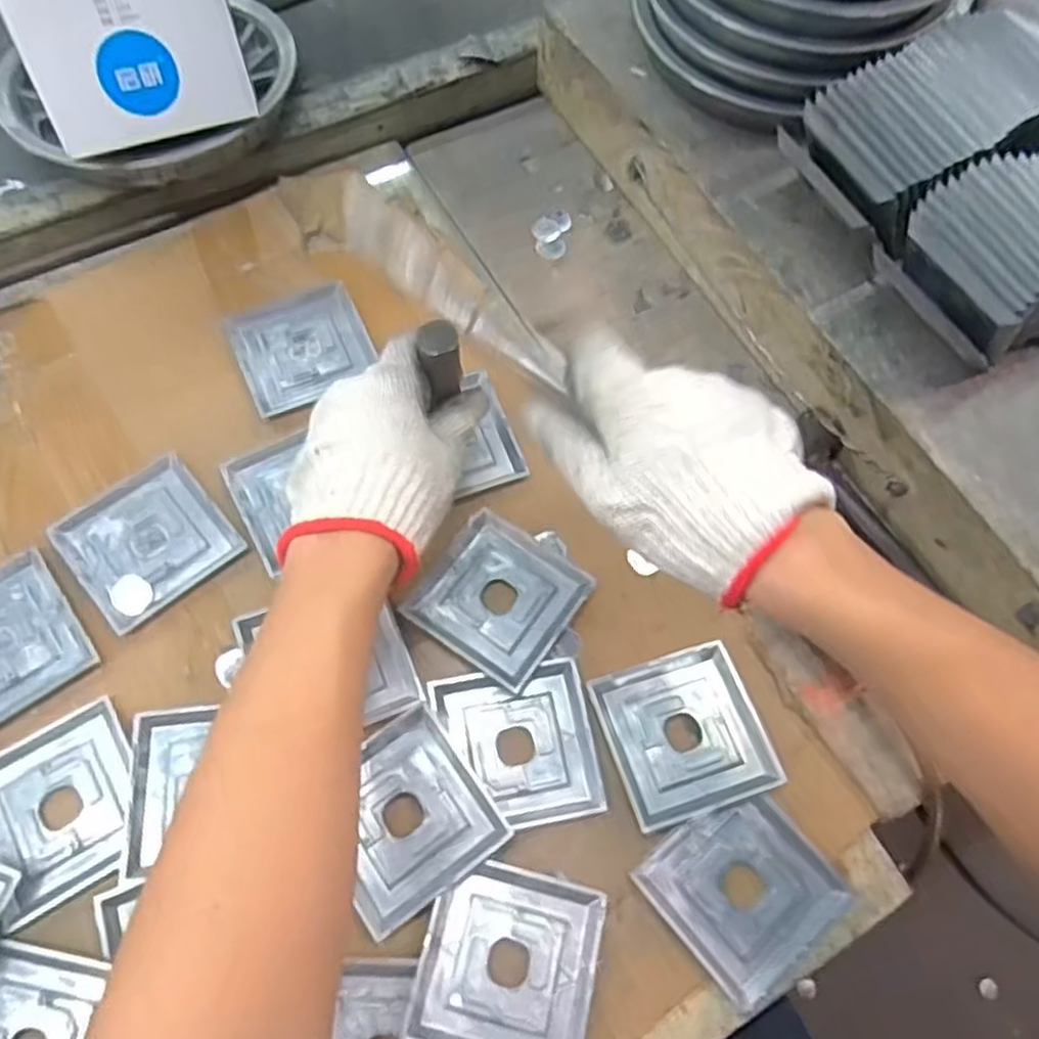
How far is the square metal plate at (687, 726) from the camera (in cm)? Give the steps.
Opposite edges: (657, 658), (716, 809)
True size: about 9.6 cm
Size in the image = sqrt((716 - 657)^2 + (809 - 658)^2) = 162 px
Focal length: about 770 px
Distance = focal length * true size / size in the image = 770 * 9.6 / 162 = 45.6 cm
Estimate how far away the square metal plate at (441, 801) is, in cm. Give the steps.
Opposite edges: (354, 908), (498, 809)
True size: about 9.7 cm
Size in the image = sqrt((498 - 354)^2 + (908 - 809)^2) = 175 px
Distance = focal length * true size / size in the image = 770 * 9.7 / 175 = 42.7 cm
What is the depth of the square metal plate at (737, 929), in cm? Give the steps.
Opposite edges: (674, 829), (795, 977)
True size: about 10.7 cm
Size in the image = sqrt((795 - 674)^2 + (977 - 829)^2) = 191 px
Distance = focal length * true size / size in the image = 770 * 10.7 / 191 = 43.1 cm
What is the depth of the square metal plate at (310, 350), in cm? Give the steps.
Opposite edges: (241, 373), (364, 324)
True size: about 9.5 cm
Size in the image = sqrt((364 - 241)^2 + (373 - 324)^2) = 132 px
Distance = focal length * true size / size in the image = 770 * 9.5 / 132 = 55.4 cm
